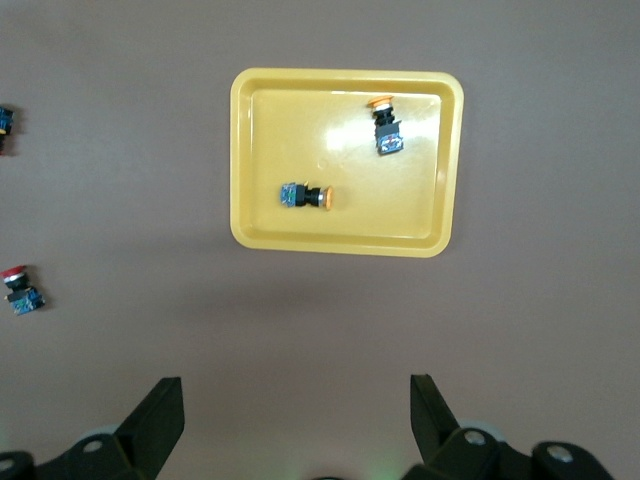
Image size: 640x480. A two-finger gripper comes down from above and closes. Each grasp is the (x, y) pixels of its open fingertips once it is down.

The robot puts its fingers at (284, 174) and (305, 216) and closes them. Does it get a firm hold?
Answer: Yes

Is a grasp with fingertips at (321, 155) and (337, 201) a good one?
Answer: No

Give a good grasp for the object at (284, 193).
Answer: [[307, 212], [308, 178]]

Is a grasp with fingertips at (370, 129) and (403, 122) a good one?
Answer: Yes

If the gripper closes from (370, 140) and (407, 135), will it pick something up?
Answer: Yes

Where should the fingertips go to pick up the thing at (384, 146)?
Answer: [[368, 130], [404, 121]]

